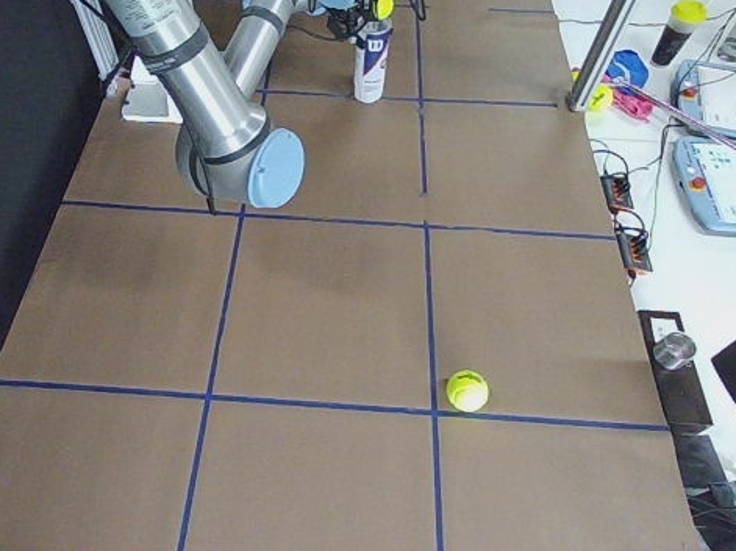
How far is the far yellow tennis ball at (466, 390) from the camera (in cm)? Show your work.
Endpoints: (452, 376), (481, 405)
Actual span ≈ 6.8 cm
Span in the image = √((481 - 452)² + (405 - 376)²) = 41 px
Focal length ≈ 580 px
Distance = focal length · actual span / span in the image = 580 · 6.8 / 41 = 96.2 cm
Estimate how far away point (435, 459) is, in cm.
96.1
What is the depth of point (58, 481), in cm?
94.3
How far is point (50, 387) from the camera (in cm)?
103.4
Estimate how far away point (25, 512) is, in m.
0.918
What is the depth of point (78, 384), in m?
1.035
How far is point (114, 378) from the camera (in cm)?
104.1
